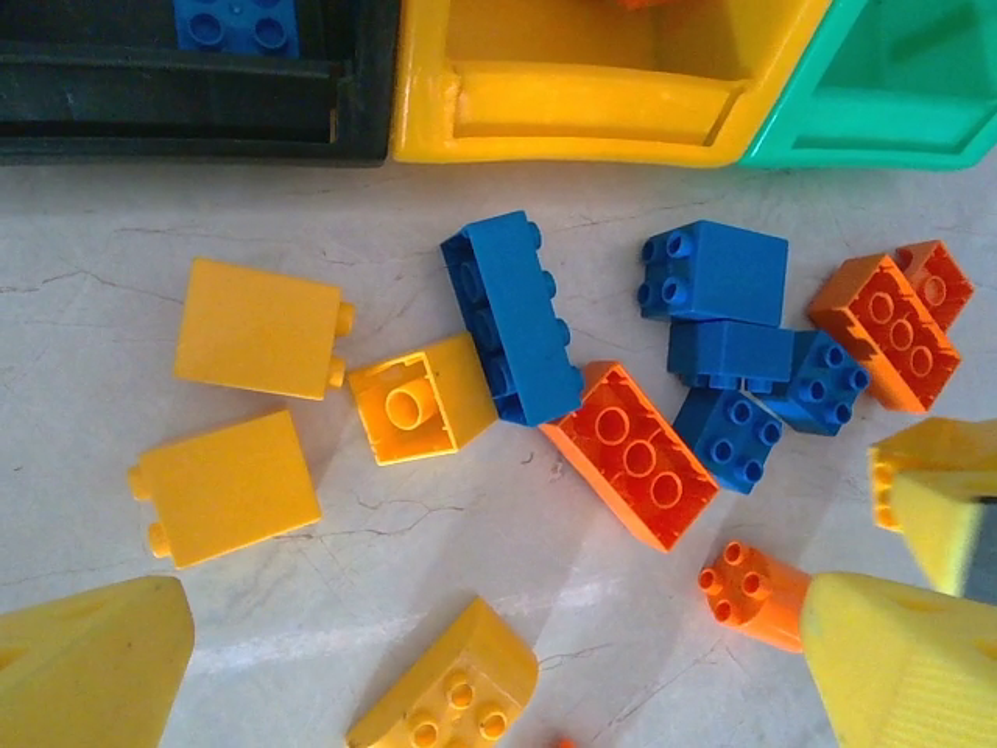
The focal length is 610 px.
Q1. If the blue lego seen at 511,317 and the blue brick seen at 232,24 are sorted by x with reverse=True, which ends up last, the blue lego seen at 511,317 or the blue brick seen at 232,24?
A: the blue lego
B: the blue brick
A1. B

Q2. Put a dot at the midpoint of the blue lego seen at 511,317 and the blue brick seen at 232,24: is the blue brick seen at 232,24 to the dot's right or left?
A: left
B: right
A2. A

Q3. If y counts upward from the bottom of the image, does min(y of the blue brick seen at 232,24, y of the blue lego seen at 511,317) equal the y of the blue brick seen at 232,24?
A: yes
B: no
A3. B

